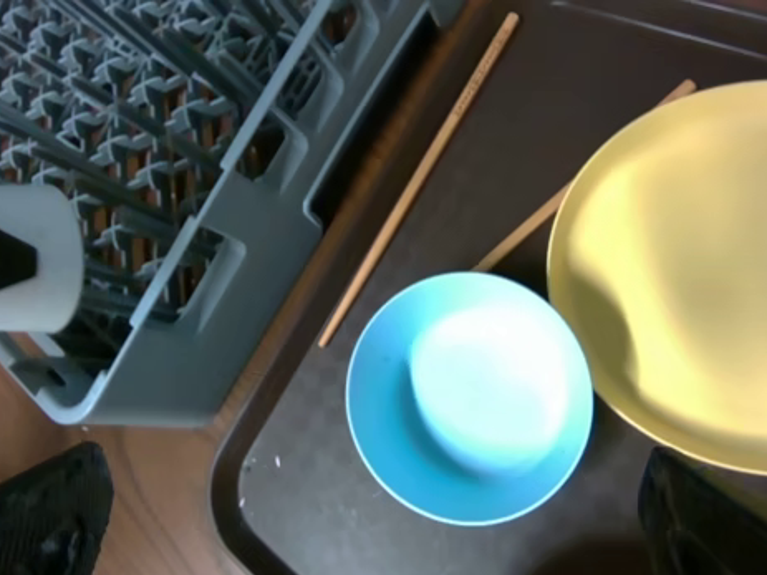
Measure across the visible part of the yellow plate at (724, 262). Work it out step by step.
True size ≈ 18.2 cm
Edge pixels: (725, 86), (725, 464)
Apparent size = 464 - 86 = 378 px
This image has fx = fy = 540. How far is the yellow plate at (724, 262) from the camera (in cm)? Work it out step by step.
Depth = focal length * true size / apparent size = 540 * 18.2 / 378 = 26.0 cm
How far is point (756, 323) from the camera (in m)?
0.256
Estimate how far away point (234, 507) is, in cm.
34.5
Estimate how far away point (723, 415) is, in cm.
25.4
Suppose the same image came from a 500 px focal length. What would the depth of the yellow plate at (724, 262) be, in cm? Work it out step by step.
Depth = focal length * true size / apparent size = 500 * 18.2 / 378 = 24.1 cm
